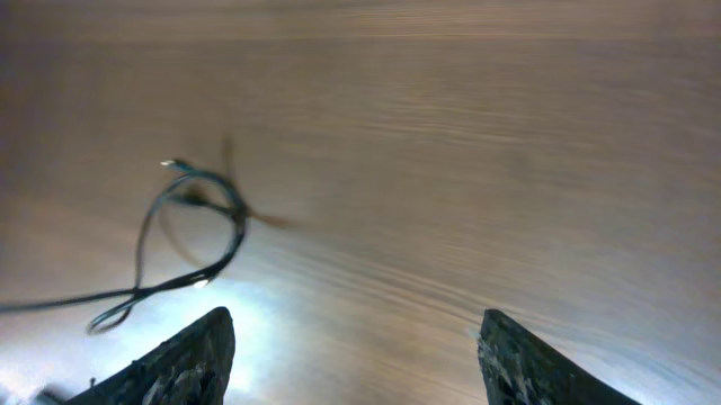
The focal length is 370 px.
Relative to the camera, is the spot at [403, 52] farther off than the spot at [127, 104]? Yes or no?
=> no
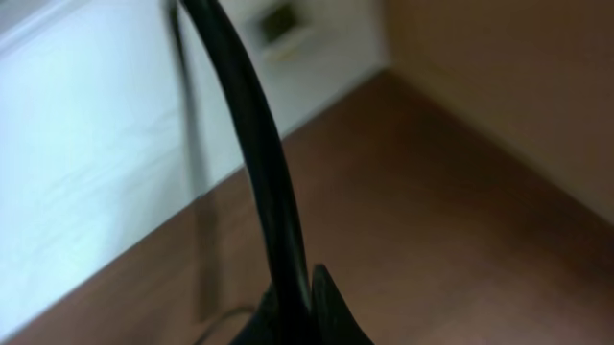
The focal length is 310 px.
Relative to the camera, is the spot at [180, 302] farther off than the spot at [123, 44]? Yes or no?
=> yes
